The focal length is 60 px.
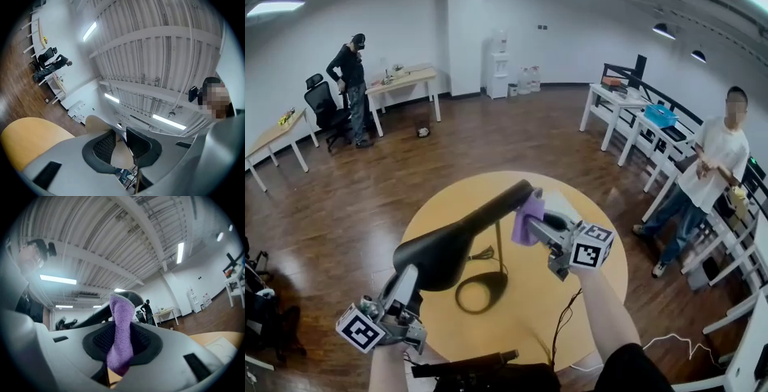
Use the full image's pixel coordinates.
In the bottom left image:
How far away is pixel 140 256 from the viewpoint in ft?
6.73

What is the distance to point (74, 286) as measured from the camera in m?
2.21

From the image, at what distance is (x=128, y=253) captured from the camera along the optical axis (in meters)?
1.79

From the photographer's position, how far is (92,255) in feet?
4.63

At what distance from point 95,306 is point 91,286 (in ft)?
8.84

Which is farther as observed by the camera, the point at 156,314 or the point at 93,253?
the point at 156,314

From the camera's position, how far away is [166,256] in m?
2.06

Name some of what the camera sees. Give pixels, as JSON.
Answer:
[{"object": "cloth", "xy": [120, 338]}]

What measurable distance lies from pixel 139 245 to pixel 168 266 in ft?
7.94

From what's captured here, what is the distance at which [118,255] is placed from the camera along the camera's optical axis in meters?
1.80

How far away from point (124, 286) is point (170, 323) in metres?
3.50

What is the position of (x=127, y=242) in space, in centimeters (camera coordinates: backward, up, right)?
(-142.0, 153.2, 14.2)

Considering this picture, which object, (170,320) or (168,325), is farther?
(170,320)

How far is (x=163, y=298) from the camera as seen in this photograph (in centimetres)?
289.1

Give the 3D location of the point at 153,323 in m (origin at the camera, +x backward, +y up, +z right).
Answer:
(-2.414, -1.538, 1.502)

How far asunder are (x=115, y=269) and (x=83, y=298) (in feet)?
9.01

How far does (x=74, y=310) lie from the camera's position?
154.86 inches
